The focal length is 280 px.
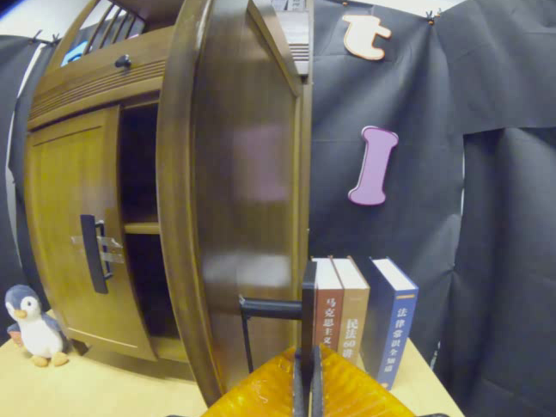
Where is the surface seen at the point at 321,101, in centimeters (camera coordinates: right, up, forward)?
(14.4, 43.6, 89.9)

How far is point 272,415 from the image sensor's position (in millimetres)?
67

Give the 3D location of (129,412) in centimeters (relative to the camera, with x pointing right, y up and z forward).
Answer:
(-31.5, -43.3, 33.5)

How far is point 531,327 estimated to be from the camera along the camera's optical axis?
1.347ft

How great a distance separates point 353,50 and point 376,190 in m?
0.630

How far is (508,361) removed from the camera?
0.444 meters

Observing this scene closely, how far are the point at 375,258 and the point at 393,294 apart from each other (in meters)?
0.609

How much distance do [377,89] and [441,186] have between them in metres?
0.481

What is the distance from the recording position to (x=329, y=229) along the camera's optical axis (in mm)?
956

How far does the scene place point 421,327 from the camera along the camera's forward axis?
0.941 metres

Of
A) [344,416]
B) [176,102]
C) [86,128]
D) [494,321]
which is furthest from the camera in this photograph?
[494,321]

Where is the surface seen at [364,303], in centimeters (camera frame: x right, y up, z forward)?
(13.6, -17.0, 39.3)

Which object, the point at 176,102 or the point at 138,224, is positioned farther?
the point at 138,224

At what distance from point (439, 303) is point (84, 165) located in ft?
4.076

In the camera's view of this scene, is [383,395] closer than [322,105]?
Yes

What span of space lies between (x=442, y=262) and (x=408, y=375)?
2.094 feet

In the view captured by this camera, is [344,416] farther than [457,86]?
No

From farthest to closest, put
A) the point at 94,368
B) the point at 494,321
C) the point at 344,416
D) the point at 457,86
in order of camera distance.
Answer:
the point at 457,86 → the point at 494,321 → the point at 94,368 → the point at 344,416

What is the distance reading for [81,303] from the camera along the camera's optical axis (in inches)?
16.77

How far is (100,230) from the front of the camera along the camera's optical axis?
1.266 feet

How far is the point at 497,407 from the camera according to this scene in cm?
38.6

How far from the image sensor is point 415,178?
92.5 cm

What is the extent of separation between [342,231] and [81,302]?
0.837 metres
